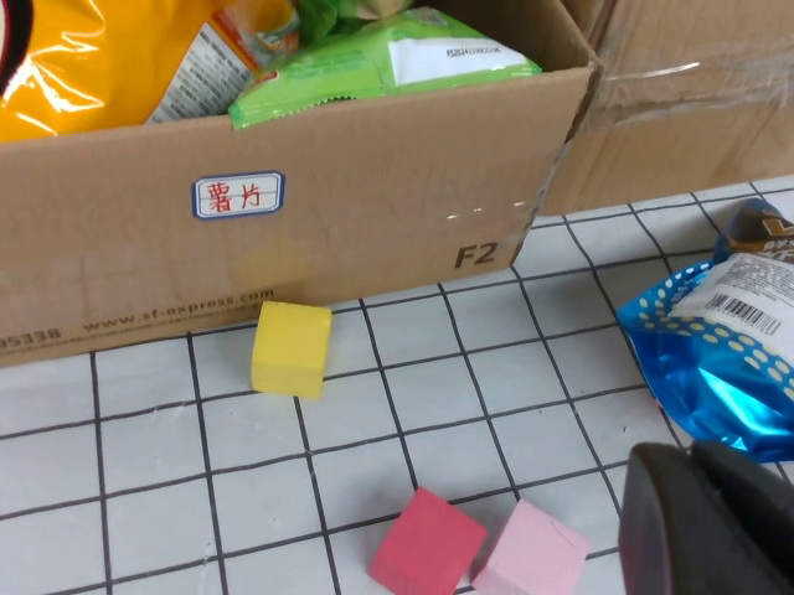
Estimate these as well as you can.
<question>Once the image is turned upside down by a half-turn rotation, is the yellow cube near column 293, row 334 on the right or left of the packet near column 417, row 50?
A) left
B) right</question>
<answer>B</answer>
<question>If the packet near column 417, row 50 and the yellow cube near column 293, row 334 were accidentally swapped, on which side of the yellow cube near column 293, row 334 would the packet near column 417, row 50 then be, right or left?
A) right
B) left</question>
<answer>B</answer>
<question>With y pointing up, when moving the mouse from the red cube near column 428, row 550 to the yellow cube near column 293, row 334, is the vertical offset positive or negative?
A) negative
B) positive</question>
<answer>B</answer>
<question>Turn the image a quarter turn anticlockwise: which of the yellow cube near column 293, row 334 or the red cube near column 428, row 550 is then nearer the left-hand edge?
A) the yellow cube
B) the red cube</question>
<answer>A</answer>
